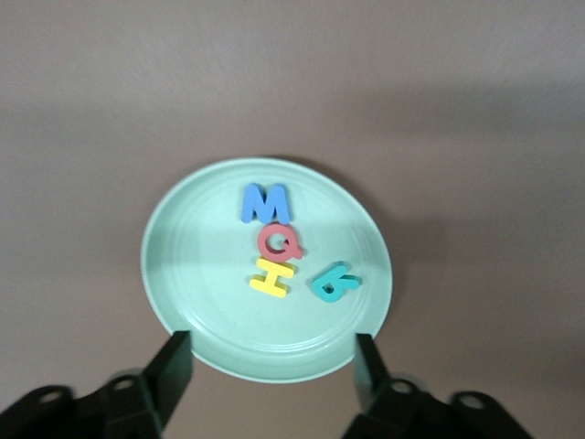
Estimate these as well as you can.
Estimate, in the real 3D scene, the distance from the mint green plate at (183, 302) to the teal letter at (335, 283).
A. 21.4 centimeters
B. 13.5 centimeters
B. 13.5 centimeters
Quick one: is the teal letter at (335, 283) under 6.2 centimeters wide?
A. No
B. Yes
B. Yes
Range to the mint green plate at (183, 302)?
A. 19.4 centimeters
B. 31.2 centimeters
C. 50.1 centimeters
B. 31.2 centimeters
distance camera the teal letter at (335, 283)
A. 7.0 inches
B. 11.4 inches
B. 11.4 inches
